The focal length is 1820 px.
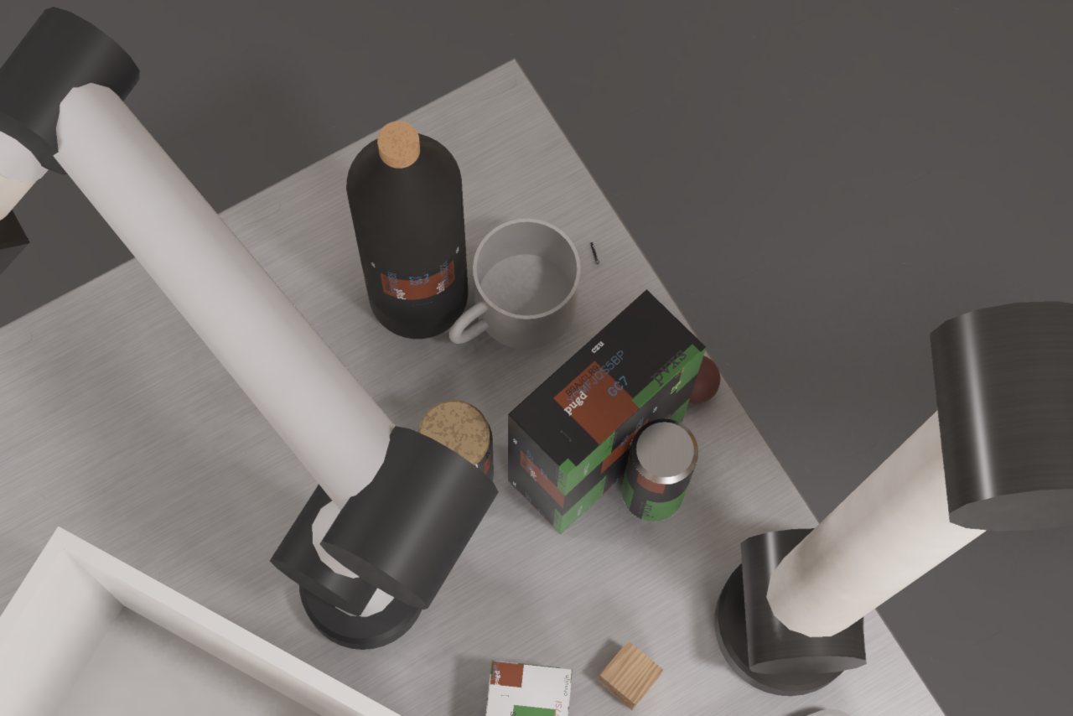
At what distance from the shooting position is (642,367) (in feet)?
4.526

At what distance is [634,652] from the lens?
1472 millimetres

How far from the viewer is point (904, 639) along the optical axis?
2341 mm

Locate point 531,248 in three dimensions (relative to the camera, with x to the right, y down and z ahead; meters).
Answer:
(-0.004, -0.096, 1.601)

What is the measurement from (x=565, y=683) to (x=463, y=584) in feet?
0.467

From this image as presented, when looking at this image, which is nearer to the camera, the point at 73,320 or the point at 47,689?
the point at 47,689

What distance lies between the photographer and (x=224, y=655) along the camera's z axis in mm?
1437

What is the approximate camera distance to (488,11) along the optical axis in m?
2.620

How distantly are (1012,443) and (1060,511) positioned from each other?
60 millimetres

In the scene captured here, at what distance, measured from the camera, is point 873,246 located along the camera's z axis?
251.4 cm

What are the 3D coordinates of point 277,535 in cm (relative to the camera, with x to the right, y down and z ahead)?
(-21.8, 14.9, 153.6)

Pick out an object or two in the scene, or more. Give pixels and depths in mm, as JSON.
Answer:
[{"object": "box", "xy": [600, 409], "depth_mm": 1368}, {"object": "cube", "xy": [629, 675], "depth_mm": 1466}]

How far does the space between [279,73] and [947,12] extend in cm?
96.3

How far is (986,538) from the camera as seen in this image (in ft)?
7.824

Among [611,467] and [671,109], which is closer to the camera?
[611,467]

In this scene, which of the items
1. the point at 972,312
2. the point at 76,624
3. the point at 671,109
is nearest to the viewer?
the point at 972,312

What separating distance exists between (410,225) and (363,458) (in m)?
0.290

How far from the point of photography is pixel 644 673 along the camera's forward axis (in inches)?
57.76
